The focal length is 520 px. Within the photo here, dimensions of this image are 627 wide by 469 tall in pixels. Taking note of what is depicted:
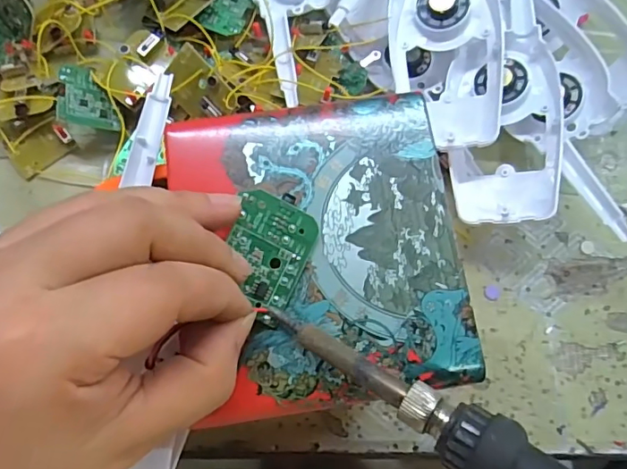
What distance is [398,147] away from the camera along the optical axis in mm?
204

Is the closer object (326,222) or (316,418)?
(326,222)

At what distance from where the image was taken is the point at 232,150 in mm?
204

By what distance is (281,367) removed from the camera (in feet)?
0.60

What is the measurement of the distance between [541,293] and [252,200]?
182 millimetres

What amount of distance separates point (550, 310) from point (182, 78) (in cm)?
23.7

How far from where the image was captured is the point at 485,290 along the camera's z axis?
28.2 cm

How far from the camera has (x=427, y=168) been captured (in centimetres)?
20.2

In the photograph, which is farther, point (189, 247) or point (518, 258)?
point (518, 258)

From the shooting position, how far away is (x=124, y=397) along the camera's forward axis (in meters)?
0.14

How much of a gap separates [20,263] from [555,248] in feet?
0.86

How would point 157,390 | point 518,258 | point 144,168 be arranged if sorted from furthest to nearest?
point 518,258
point 144,168
point 157,390

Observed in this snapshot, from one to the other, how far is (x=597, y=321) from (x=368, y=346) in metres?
0.16

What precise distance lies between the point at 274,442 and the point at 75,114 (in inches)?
7.96

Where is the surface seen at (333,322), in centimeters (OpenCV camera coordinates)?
(0.7, 3.2, 18.7)

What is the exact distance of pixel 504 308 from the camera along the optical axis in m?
0.28

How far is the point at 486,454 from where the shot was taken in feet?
0.45

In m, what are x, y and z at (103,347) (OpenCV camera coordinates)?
(-0.050, 0.027, 0.124)

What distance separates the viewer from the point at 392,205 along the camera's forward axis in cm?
19.8

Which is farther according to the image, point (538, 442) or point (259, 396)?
point (538, 442)

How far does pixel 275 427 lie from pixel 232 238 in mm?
126

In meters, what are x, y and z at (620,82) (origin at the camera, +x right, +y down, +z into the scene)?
(0.174, -0.086, 0.287)

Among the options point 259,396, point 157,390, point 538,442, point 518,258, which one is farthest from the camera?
point 518,258
